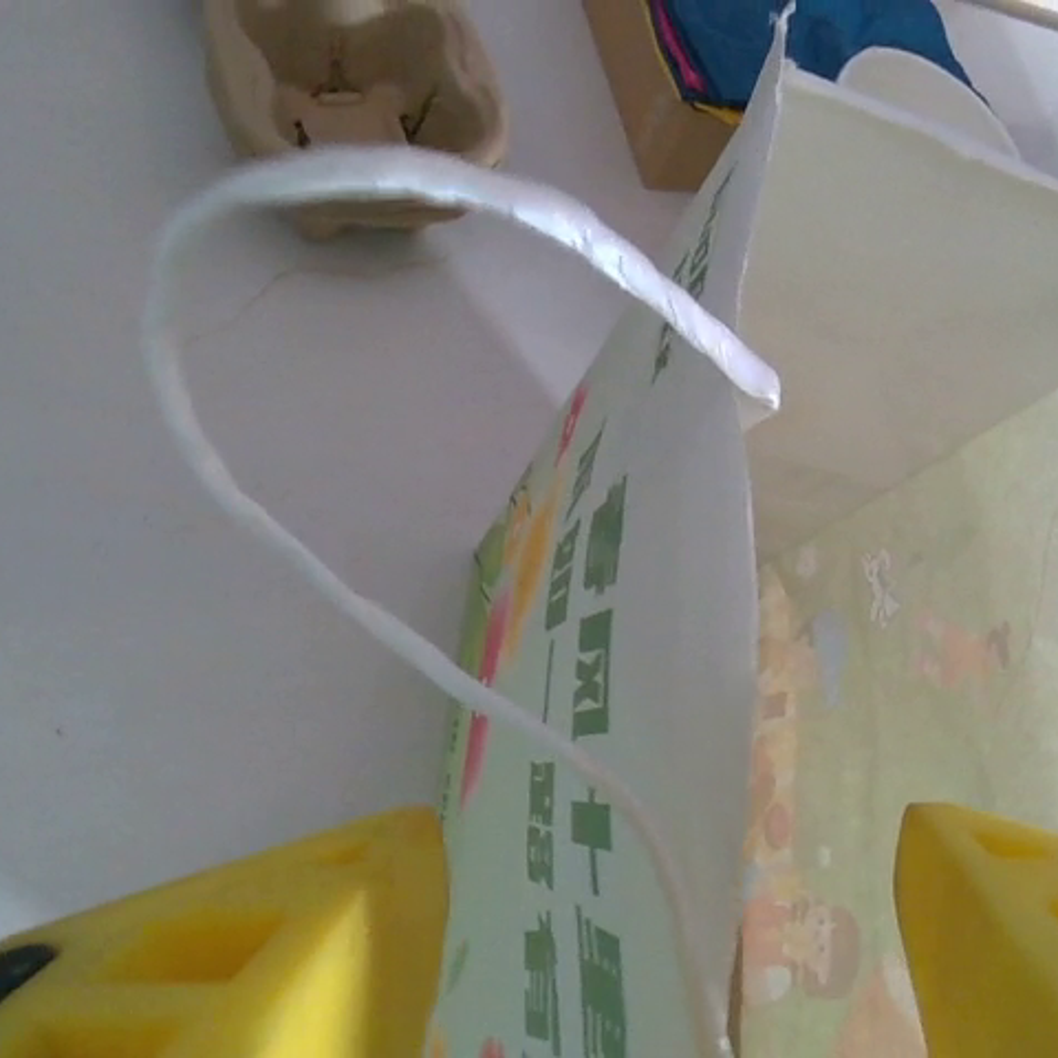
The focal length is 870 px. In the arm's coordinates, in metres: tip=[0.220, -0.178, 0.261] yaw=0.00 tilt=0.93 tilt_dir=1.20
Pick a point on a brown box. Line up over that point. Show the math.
Brown box: pixel (677, 142)
Going straight down, the gripper lands at: (670, 850)
Error right in the image ≈ 0.105 m
Error up in the image ≈ 0.341 m
Image right, in the arm's axes = (cos(yaw), sin(yaw)) = (cos(0.00), sin(0.00)) = (1.000, 0.000)
Image up, in the arm's axes = (-sin(yaw), cos(yaw)) = (0.000, 1.000)
Move = error right × image right + error up × image up = 0.105 × (1.000, 0.000) + 0.341 × (0.000, 1.000) = (0.105, 0.341) m
New position = tip + move = (0.220, -0.178) + (0.105, 0.341) = (0.325, 0.163) m
Distance to move = √(0.105² + 0.341²) = 0.357 m
Lined up to begin with (within 0.02 m)? 0.357 ≥ 0.02, so no
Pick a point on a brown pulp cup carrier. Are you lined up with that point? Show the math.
Brown pulp cup carrier: pixel (305, 71)
Going straight down, the gripper lands at: (670, 850)
Error right in the image ≈ -0.066 m
Error up in the image ≈ 0.309 m
Image right, in the arm's axes = (cos(yaw), sin(yaw)) = (cos(0.00), sin(0.00)) = (1.000, 0.000)
Image up, in the arm's axes = (-sin(yaw), cos(yaw)) = (0.000, 1.000)
Move = error right × image right + error up × image up = -0.066 × (1.000, 0.000) + 0.309 × (0.000, 1.000) = (-0.066, 0.309) m
New position = tip + move = (0.220, -0.178) + (-0.066, 0.309) = (0.154, 0.131) m
Distance to move = √((-0.066)² + 0.309²) = 0.316 m
Lined up (within 0.02 m)? 0.316 ≥ 0.02, so no
